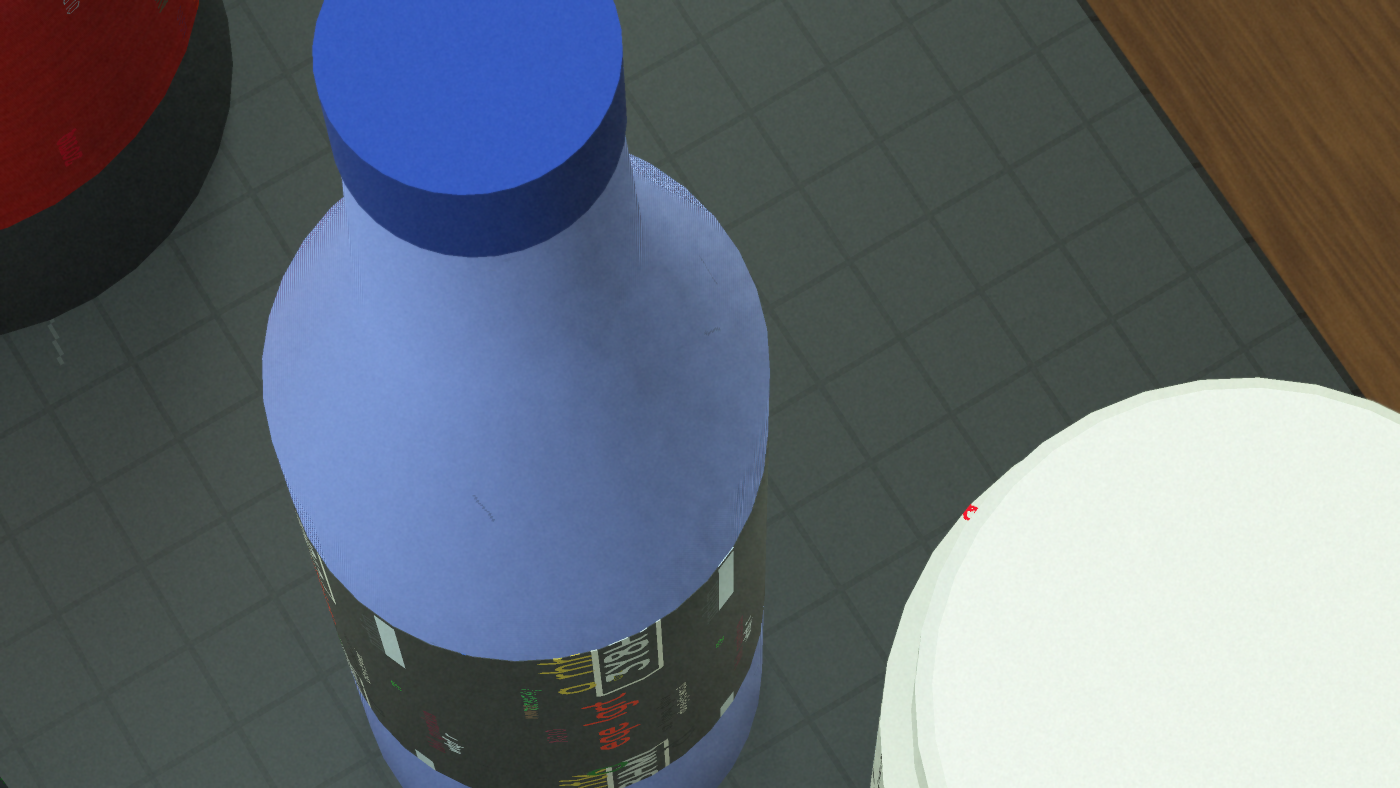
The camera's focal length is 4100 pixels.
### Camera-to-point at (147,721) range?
about 61.3 cm

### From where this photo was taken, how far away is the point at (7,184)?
about 58.2 cm

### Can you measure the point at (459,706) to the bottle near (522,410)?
about 8.7 cm

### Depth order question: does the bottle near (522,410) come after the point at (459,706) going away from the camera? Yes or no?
no

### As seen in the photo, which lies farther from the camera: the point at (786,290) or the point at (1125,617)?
the point at (786,290)

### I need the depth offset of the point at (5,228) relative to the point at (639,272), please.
about 15.1 cm

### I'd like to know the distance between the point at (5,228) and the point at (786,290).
about 12.1 cm

